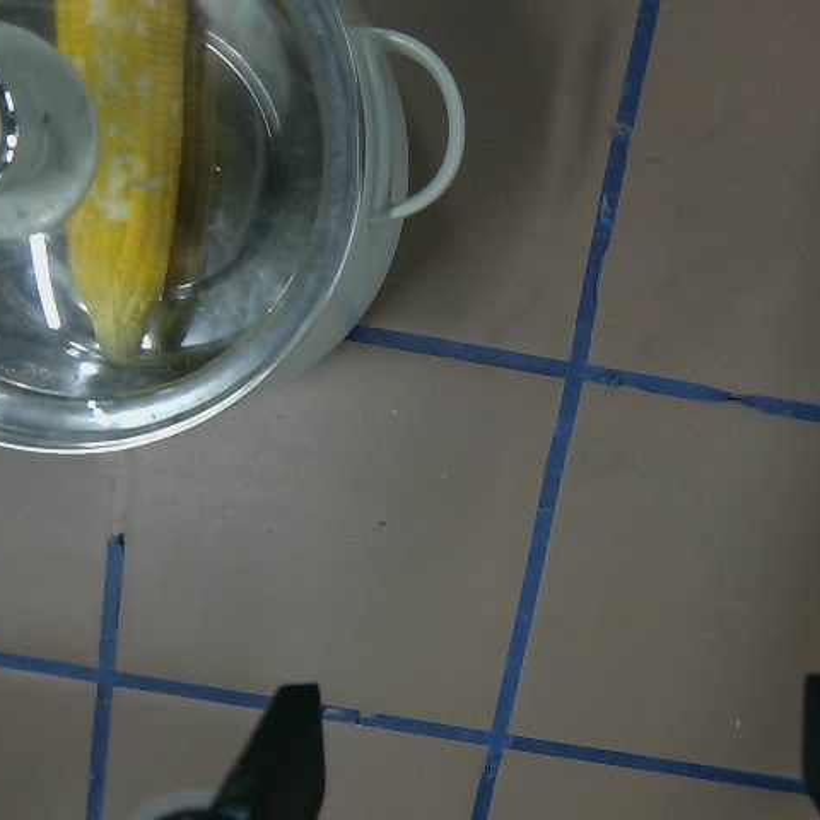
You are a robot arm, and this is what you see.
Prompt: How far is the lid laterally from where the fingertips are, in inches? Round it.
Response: Left: 6 inches

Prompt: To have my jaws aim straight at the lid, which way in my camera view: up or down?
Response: Up

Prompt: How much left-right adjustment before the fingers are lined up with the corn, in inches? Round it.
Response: Left: 7 inches

